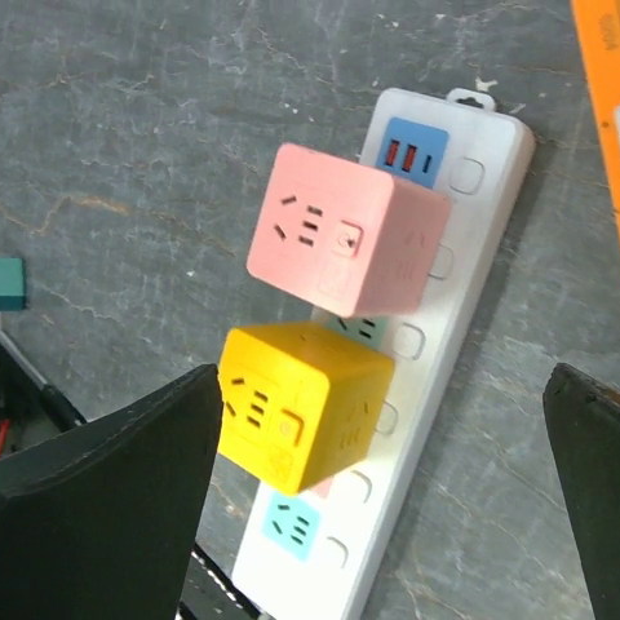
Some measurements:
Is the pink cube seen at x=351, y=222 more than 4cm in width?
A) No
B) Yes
B
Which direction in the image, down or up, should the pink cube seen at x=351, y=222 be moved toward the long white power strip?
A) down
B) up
A
